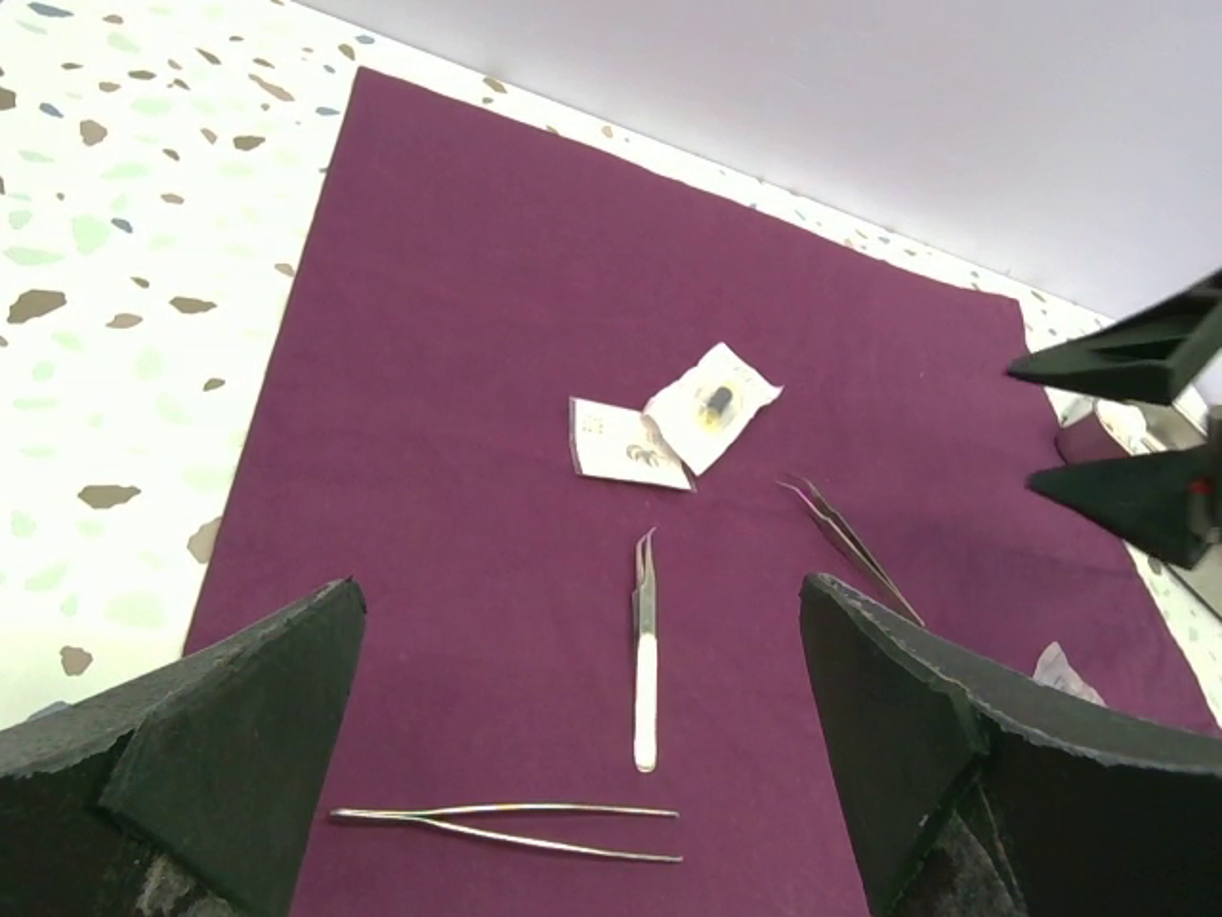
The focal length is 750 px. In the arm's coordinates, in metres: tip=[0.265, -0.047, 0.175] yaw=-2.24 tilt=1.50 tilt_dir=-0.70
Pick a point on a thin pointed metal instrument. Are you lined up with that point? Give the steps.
Thin pointed metal instrument: pixel (430, 816)
Spot straight below the gripper: (415, 786)
Gap right in the image ≈ 0.007 m
Gap up in the image ≈ -0.010 m
Image right, in the arm's axes = (cos(yaw), sin(yaw)) = (cos(-2.24), sin(-2.24)) = (-0.620, -0.784)
Image up, in the arm's axes = (-sin(yaw), cos(yaw)) = (0.784, -0.620)
Move = gap right × image right + gap up × image up = 0.007 × (-0.620, -0.784) + (-0.010) × (0.784, -0.620) = (-0.012, 0.001) m
Goal = tip + move = (0.265, -0.047) + (-0.012, 0.001) = (0.253, -0.046) m
Distance to move = √((-0.012)² + 0.001²) = 0.012 m
Lined up (within 0.02 m)? 0.012 < 0.02, so yes
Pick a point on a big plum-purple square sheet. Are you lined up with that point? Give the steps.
Big plum-purple square sheet: pixel (499, 268)
Spot straight below the gripper: (415, 786)
Gap right in the image ≈ 0.003 m
Gap up in the image ≈ 0.294 m
Image right, in the arm's axes = (cos(yaw), sin(yaw)) = (cos(-2.24), sin(-2.24)) = (-0.620, -0.784)
Image up, in the arm's axes = (-sin(yaw), cos(yaw)) = (0.784, -0.620)
Move = gap right × image right + gap up × image up = 0.003 × (-0.620, -0.784) + 0.294 × (0.784, -0.620) = (0.229, -0.185) m
Goal = tip + move = (0.265, -0.047) + (0.229, -0.185) = (0.494, -0.232) m
Distance to move = √(0.229² + (-0.185)²) = 0.294 m
Lined up (within 0.02 m)? 0.294 ≥ 0.02, so no
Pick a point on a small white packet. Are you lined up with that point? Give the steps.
Small white packet: pixel (701, 411)
Spot straight below the gripper: (415, 786)
Gap right in the image ≈ 0.133 m
Gap up in the image ≈ 0.221 m
Image right, in the arm's axes = (cos(yaw), sin(yaw)) = (cos(-2.24), sin(-2.24)) = (-0.620, -0.784)
Image up, in the arm's axes = (-sin(yaw), cos(yaw)) = (0.784, -0.620)
Move = gap right × image right + gap up × image up = 0.133 × (-0.620, -0.784) + 0.221 × (0.784, -0.620) = (0.091, -0.241) m
Goal = tip + move = (0.265, -0.047) + (0.091, -0.241) = (0.356, -0.288) m
Distance to move = √(0.091² + (-0.241)²) = 0.258 m
Lined up (within 0.02 m)? 0.258 ≥ 0.02, so no
